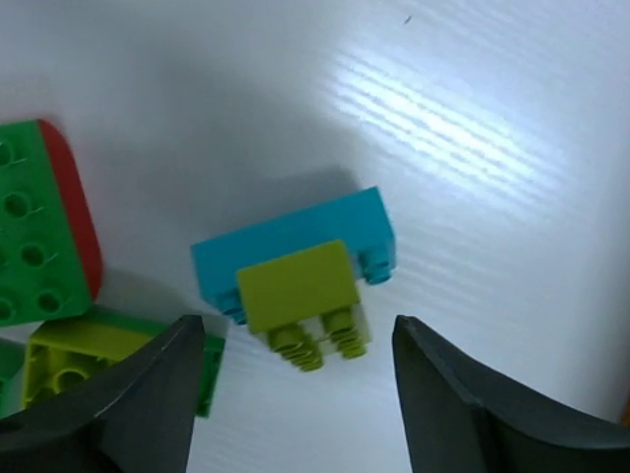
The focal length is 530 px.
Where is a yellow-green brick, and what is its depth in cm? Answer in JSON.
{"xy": [310, 284], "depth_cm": 14.4}
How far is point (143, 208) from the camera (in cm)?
19.1
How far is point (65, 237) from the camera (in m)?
0.169
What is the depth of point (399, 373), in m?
0.140
